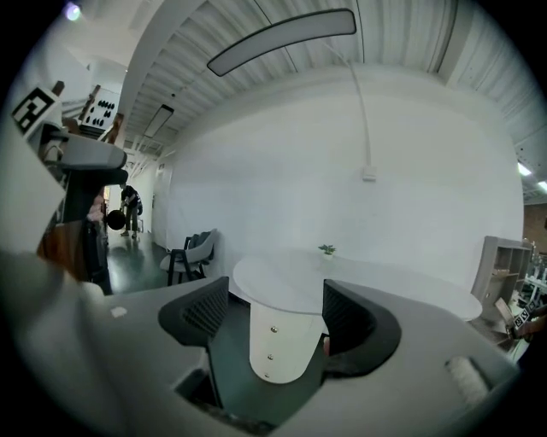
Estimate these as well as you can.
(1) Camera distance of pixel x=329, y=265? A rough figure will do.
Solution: about 75 centimeters
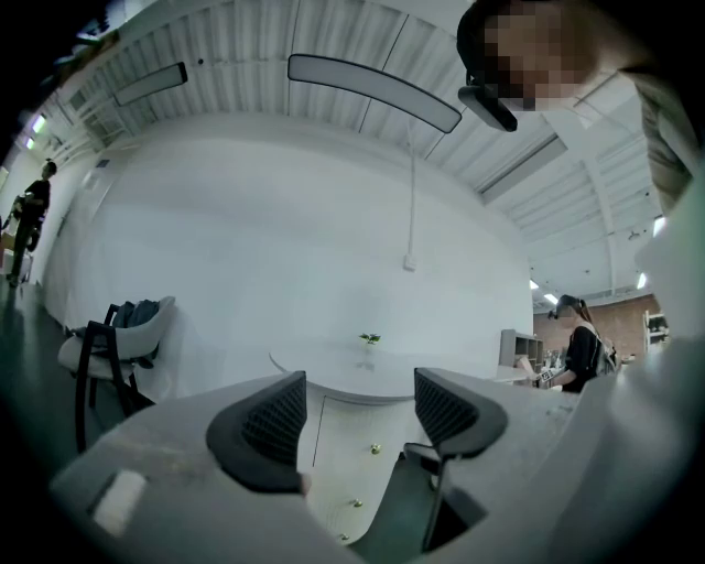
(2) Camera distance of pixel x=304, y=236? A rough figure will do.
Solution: about 88 centimeters
